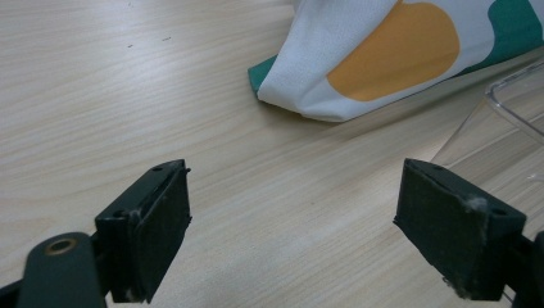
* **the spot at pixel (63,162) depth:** 17.3 centimeters
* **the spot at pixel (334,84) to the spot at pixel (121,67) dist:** 17.9 centimeters
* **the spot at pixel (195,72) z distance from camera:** 23.7 centimeters
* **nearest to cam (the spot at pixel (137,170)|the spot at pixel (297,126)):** The spot at pixel (137,170)
